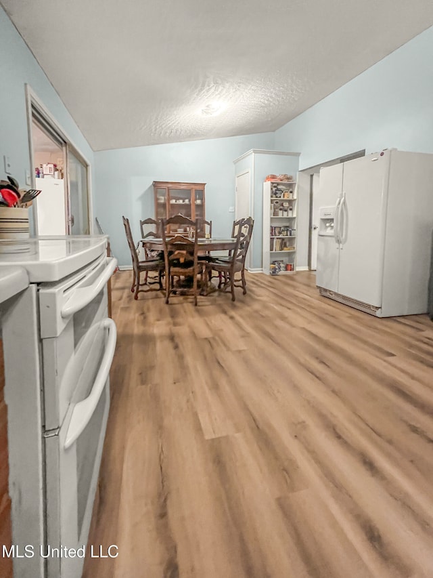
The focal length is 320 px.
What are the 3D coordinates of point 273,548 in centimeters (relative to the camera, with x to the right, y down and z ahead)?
(17, 76, 95)

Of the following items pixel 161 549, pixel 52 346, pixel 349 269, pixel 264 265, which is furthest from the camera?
pixel 264 265

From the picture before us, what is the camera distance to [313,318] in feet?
10.8

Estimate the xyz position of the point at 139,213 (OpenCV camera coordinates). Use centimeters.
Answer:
(-160, -156, 668)

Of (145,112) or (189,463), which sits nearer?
(189,463)

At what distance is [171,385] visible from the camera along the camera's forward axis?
76.4 inches

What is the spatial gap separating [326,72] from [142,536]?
5.18m

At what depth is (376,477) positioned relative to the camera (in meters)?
1.23

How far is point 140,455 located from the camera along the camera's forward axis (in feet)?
4.42

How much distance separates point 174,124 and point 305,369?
15.0ft

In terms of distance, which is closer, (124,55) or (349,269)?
(124,55)

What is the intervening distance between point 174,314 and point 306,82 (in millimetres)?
3730

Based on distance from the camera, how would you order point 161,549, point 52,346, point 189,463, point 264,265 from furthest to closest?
point 264,265 → point 189,463 → point 161,549 → point 52,346

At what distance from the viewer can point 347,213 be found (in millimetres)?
3695

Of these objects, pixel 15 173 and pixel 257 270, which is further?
pixel 257 270

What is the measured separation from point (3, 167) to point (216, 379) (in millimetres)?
1778

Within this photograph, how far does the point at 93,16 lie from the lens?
216 cm

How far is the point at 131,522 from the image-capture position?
1034 mm

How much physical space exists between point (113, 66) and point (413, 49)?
330 cm

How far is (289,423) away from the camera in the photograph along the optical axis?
156 centimetres

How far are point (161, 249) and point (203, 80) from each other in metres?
1.98

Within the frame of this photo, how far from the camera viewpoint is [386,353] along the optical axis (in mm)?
2422

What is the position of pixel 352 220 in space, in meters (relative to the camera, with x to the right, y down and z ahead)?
(1.53, -0.77, 3.64)
